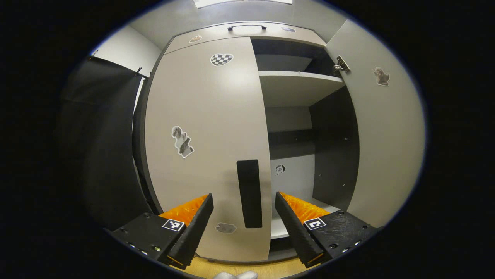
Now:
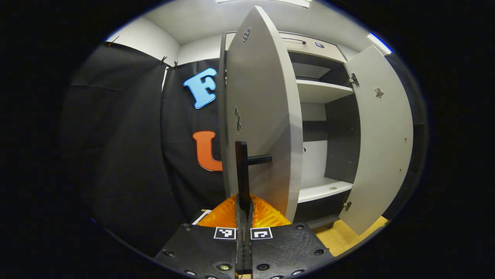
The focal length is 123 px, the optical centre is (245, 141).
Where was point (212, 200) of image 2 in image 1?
hidden
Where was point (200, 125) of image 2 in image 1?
hidden
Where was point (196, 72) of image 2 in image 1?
hidden
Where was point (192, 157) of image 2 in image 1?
hidden
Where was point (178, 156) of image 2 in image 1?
hidden
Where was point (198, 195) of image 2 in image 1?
hidden
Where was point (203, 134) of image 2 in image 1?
hidden
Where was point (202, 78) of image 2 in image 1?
hidden
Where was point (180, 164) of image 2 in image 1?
hidden
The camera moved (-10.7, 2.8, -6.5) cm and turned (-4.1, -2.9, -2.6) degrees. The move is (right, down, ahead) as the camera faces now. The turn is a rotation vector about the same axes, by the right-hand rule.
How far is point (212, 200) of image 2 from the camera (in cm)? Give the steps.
Match in image 1: hidden, so can't triangulate
Estimated depth: about 75.5 cm
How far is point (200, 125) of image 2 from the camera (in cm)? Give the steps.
Match in image 1: hidden, so can't triangulate
Estimated depth: about 73.6 cm
